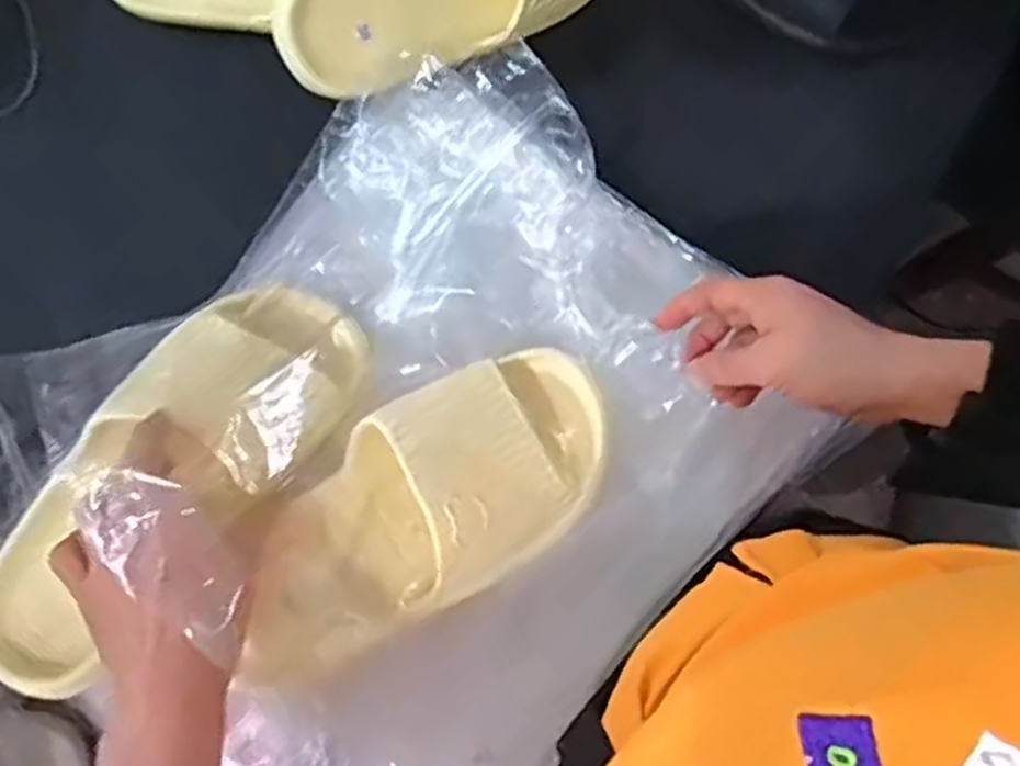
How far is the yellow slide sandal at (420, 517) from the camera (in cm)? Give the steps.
Endpoints: (249, 607), (605, 415)
True size ≈ 21.4 cm
Apparent size = √((605 - 249)² + (607 - 415)²) = 404 px
Focal length ≈ 870 px
Distance = focal length · true size / apparent size = 870 · 21.4 / 404 = 46.1 cm
